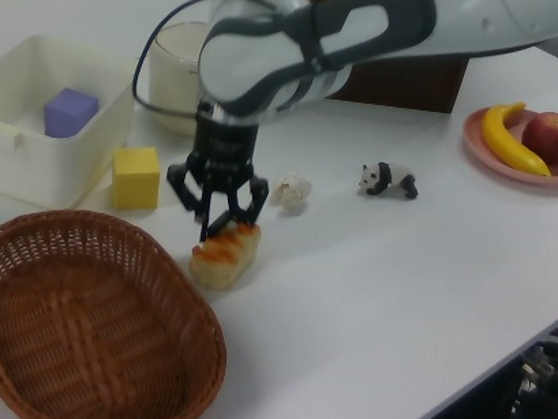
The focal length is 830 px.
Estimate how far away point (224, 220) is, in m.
1.034
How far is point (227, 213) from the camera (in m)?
1.030
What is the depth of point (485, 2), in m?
0.669
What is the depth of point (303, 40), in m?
0.749
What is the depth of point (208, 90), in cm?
82.5
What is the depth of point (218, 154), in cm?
97.3
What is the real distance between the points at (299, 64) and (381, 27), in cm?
8.7
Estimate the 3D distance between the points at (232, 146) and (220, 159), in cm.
2.1
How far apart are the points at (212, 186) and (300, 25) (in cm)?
31.8
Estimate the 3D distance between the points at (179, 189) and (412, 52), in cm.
39.8
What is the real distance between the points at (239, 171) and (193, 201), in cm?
7.5
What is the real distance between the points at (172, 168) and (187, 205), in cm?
4.9
